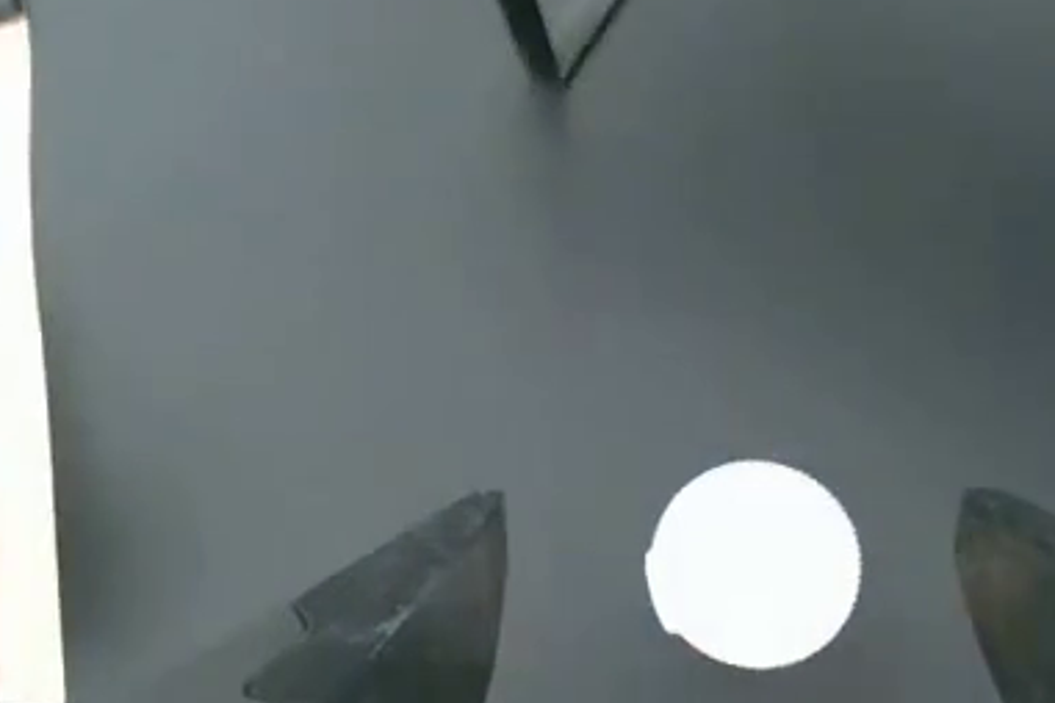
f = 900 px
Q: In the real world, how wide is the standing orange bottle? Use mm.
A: around 27 millimetres
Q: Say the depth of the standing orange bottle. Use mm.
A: around 115 millimetres
